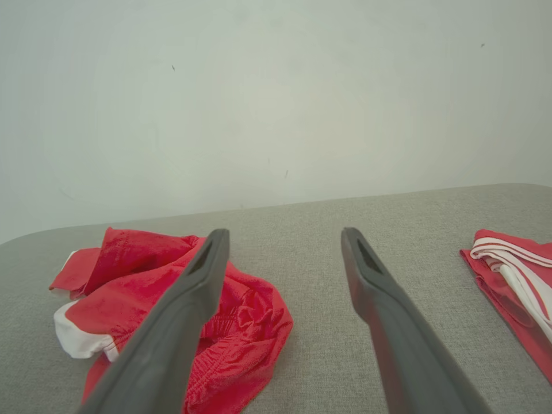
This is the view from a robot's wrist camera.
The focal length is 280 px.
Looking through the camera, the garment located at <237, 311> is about 20.8 cm away.
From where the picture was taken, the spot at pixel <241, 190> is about 63.0 cm away.
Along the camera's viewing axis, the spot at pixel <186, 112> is 57.1 cm out.
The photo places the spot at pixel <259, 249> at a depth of 34.4 cm.
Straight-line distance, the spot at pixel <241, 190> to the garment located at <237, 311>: 44.1 cm.
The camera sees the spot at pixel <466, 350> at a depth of 19.0 cm.
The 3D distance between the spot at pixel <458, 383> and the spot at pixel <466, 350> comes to 18.2 cm.
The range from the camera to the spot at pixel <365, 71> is 48.6 cm.
